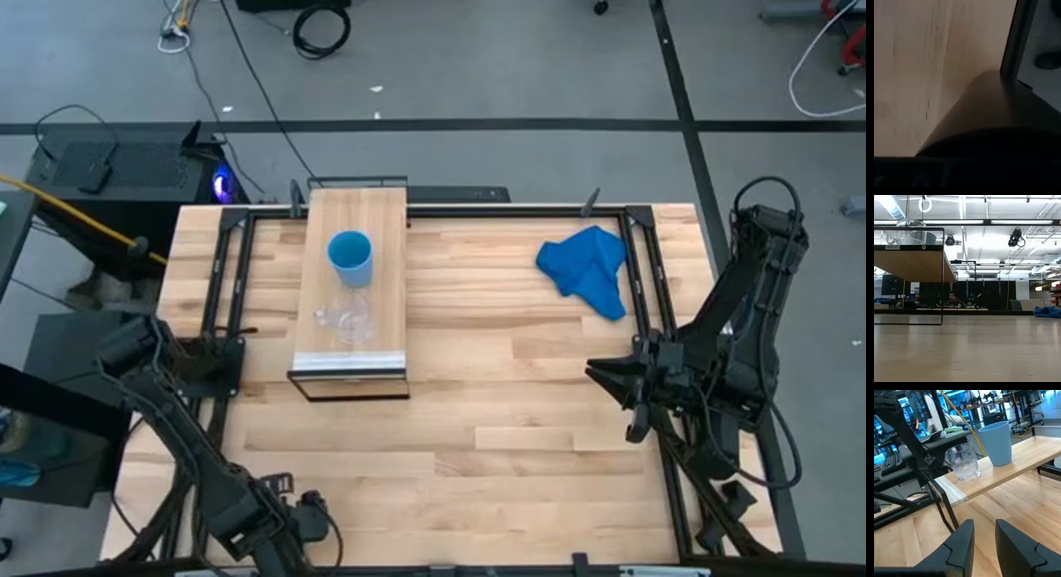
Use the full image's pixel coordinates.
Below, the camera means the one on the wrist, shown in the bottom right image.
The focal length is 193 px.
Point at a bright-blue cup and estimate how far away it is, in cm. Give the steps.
Position in the image: (995, 442)
Endpoints: (992, 424), (1000, 466)
Size in the image = √((1000 - 992)² + (466 - 424)²) = 43 px
True size ≈ 11.3 cm
Distance from the camera = focal length · true size / size in the image = 193 · 11.3 / 43 = 50.7 cm
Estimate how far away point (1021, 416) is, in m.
4.206
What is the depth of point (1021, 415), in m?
4.235
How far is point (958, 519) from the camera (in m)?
0.633
